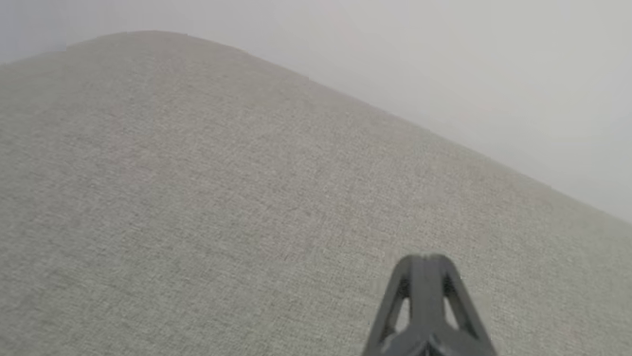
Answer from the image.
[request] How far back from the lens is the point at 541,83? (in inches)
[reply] Close to 22.8 in.
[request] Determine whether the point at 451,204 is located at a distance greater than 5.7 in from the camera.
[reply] Yes.
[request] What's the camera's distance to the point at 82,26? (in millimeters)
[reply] About 753 mm.
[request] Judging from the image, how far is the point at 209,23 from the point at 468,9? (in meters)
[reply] Roughly 0.351 m in a straight line.
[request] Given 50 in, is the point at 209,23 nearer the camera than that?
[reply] Yes.
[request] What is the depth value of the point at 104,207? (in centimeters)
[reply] Around 27.3 cm.
